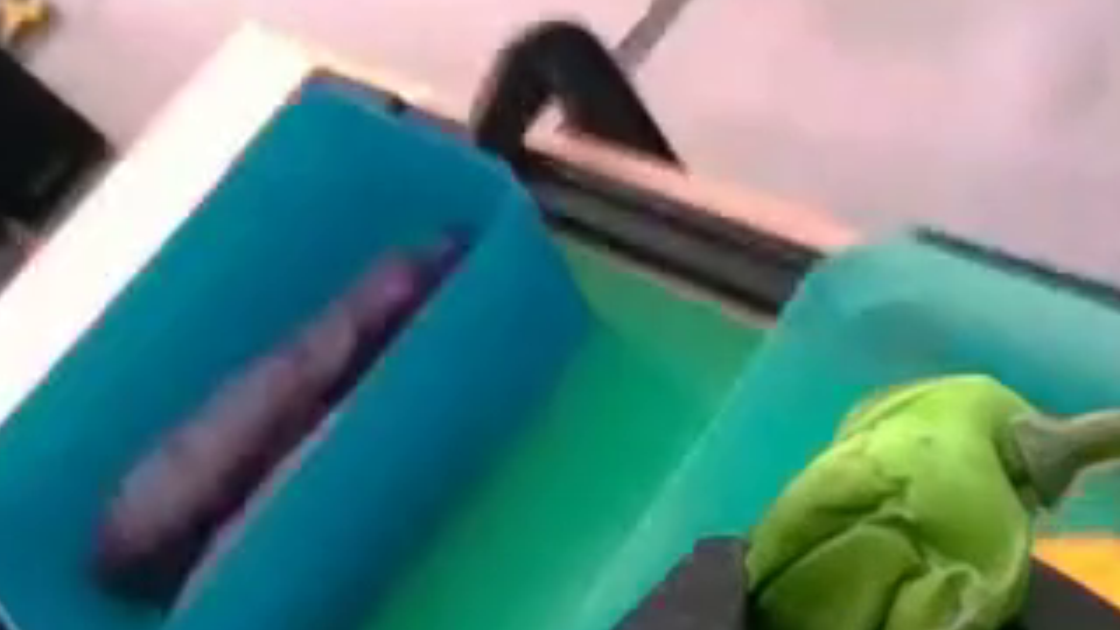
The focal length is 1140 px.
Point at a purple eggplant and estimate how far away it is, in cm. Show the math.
Pixel: (197, 481)
Endpoints: (107, 587), (393, 252)
Span in pixels = sqrt((393 - 107)**2 + (587 - 252)**2) = 440 px
Actual span ~ 14.1 cm
Distance from the camera = focal length * actual span / span in pixels = 1140 * 14.1 / 440 = 36.5 cm
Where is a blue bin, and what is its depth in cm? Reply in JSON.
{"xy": [351, 183], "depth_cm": 41.8}
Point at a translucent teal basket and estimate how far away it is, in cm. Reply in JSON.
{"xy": [904, 313], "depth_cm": 28.4}
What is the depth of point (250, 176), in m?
0.395
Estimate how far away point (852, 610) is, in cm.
9.0
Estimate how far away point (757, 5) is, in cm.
172.4
